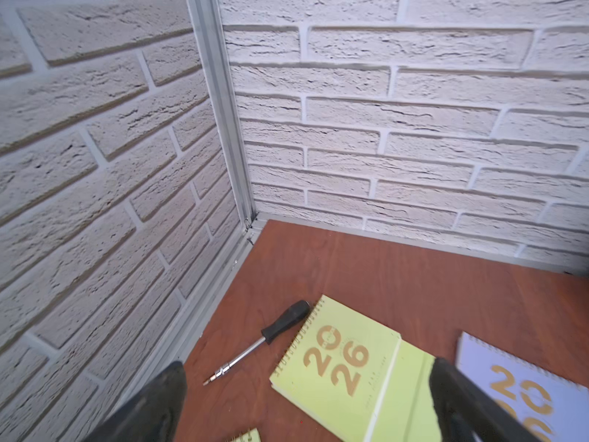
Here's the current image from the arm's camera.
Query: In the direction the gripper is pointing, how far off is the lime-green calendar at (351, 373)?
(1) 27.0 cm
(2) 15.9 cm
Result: (2)
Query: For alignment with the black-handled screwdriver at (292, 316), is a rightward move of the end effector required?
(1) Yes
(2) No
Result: (2)
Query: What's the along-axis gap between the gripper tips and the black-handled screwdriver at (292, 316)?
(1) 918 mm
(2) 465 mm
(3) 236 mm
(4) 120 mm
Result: (3)
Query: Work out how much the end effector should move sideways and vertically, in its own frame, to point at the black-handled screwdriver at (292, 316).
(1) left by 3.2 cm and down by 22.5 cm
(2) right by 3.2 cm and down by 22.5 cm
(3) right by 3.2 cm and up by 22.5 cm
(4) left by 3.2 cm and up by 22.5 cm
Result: (1)
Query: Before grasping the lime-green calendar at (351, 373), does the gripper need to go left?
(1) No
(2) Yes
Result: (1)
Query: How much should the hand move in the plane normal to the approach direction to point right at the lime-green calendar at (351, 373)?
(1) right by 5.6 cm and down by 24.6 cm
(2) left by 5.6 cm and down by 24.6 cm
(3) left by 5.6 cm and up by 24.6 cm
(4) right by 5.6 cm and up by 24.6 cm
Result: (1)
